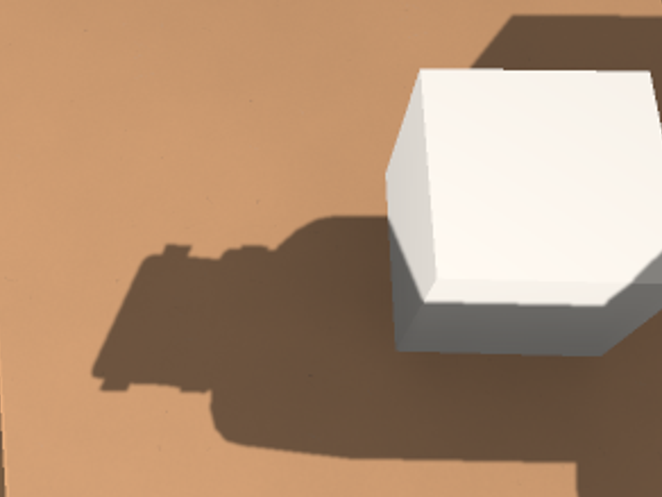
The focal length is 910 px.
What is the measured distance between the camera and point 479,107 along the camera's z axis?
155 mm

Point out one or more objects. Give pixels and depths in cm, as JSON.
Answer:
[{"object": "box", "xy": [277, 407], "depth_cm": 17.0}, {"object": "block", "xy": [531, 212], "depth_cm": 14.8}]

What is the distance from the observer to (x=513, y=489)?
0.169 m

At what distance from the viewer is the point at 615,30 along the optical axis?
0.211 metres

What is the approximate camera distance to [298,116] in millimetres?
195

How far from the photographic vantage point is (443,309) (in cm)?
15.5

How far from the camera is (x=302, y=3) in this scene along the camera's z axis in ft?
0.679

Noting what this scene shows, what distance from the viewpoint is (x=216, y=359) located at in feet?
0.566

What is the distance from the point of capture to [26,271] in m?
0.175
